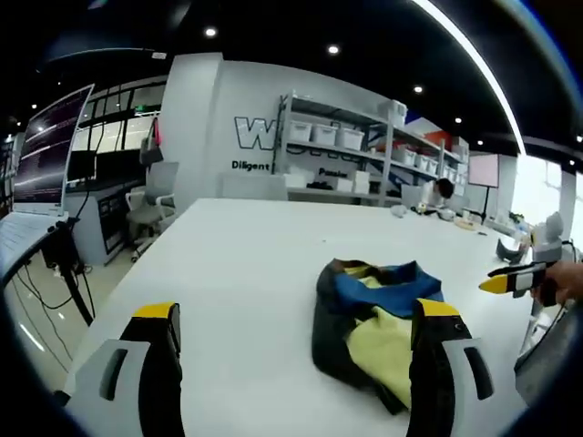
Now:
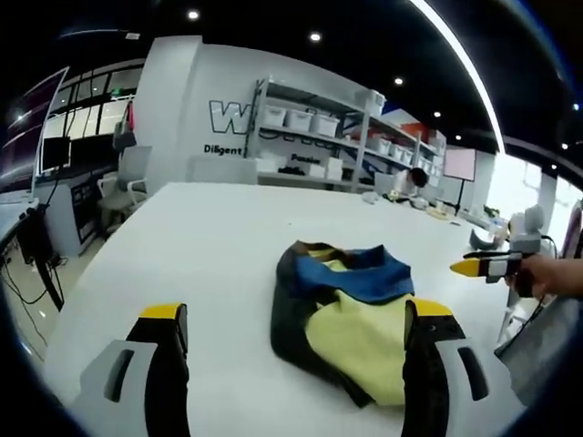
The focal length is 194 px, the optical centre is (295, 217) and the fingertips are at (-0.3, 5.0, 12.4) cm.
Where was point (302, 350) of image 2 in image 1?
[345, 365]
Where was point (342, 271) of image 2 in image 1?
[378, 288]
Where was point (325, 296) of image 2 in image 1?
[364, 312]
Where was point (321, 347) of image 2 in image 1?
[362, 361]
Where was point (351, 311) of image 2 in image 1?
[388, 326]
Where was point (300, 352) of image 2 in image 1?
[343, 367]
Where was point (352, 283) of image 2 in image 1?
[388, 299]
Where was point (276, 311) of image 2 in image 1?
[317, 327]
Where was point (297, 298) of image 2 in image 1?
[337, 314]
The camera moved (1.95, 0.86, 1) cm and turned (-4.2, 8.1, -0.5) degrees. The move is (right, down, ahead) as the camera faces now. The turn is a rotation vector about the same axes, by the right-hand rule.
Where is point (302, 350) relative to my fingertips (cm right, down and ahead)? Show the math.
Same point in image 1: (345, 365)
Lens distortion: too large to triangulate
Estimated depth: about 16.3 cm
Right of the camera: about 0.7 cm
Down from the camera: about 13.6 cm
Offset = (right, down, depth) - fingertips = (0.7, 13.6, 16.3) - (-0.3, 5.0, 12.4) = (1.0, 8.6, 3.9) cm
Between the fingers? no
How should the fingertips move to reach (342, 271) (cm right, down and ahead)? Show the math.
Same point in image 1: (378, 288)
Lens distortion: too large to triangulate
Estimated depth: about 34.3 cm
Right of the camera: about 8.8 cm
Down from the camera: about 10.1 cm
Offset = (right, down, depth) - fingertips = (8.8, 10.1, 34.3) - (-0.3, 5.0, 12.4) = (9.1, 5.1, 21.9) cm
Between the fingers? no
